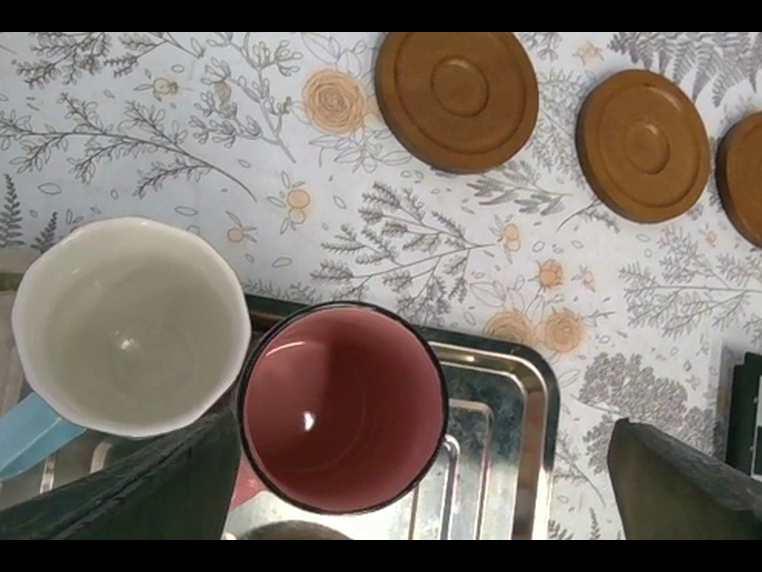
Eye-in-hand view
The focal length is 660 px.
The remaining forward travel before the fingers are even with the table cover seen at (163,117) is 25.0 cm.
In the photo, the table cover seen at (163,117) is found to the left of the gripper.
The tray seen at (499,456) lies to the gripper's right.
